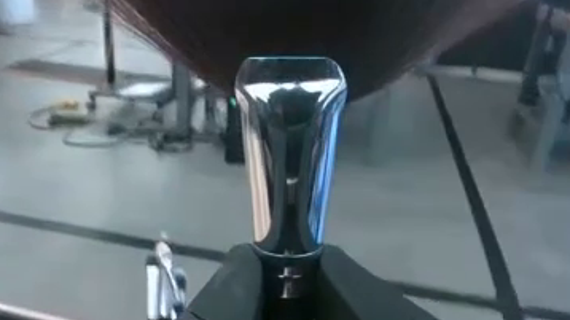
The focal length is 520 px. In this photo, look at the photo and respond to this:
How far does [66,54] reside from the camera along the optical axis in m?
4.570

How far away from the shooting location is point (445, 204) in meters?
2.583

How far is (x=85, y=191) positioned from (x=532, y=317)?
1.920m

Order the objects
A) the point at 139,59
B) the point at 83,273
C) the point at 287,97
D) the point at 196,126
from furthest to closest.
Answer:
the point at 139,59, the point at 196,126, the point at 83,273, the point at 287,97

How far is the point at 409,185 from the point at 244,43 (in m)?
2.751

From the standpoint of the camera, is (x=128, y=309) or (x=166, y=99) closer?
(x=128, y=309)

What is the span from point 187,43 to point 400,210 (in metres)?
2.470

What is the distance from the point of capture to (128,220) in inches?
86.29

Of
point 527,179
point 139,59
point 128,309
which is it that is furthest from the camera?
point 139,59

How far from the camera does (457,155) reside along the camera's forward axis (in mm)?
3215

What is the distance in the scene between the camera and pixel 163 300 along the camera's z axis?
0.298 meters

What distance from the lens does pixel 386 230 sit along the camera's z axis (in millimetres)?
2305

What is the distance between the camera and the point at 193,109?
129.35 inches

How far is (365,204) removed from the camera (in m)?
2.512

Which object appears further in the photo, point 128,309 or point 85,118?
point 85,118

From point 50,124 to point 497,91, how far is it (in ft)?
11.971

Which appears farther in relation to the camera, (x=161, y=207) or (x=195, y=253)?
(x=161, y=207)

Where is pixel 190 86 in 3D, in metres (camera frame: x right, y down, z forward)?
(-0.581, -0.445, 3.121)

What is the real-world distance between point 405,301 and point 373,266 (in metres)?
2.031

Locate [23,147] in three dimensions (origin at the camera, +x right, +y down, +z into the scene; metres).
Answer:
(-1.469, -0.073, 2.771)

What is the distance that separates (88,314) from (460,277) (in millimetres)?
1368

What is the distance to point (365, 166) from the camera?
293.9 cm

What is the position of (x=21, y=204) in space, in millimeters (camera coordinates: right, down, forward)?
(-1185, 199, 2215)
